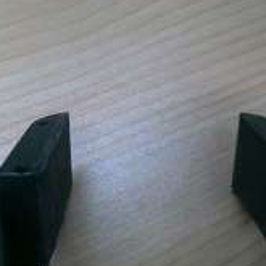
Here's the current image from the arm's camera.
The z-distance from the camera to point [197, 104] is 12.4 centimetres.
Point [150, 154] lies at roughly 11.5 centimetres from the camera.
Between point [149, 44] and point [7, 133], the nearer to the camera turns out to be point [7, 133].
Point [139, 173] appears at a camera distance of 11.1 centimetres.
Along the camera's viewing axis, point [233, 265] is 9.9 centimetres out.
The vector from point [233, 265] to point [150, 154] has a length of 4.0 centimetres.
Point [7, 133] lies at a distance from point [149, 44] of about 6.4 centimetres.
